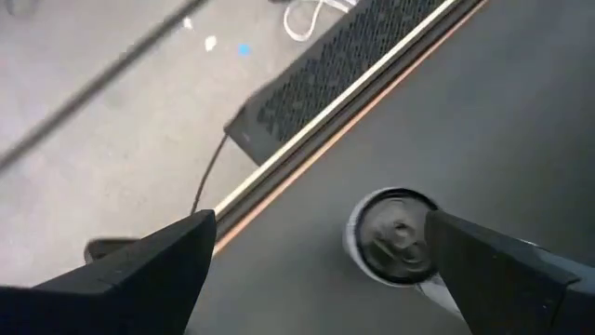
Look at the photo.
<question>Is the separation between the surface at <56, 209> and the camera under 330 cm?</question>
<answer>yes</answer>
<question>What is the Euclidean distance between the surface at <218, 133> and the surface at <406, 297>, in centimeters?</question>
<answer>approximately 113.6 cm</answer>
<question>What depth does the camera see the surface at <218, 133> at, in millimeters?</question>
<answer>approximately 1301 mm</answer>
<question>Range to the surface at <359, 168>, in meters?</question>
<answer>approximately 0.340 m</answer>
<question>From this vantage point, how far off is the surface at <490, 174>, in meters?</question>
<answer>approximately 0.321 m</answer>
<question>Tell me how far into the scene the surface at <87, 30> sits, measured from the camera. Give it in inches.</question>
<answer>approximately 59.4 in</answer>
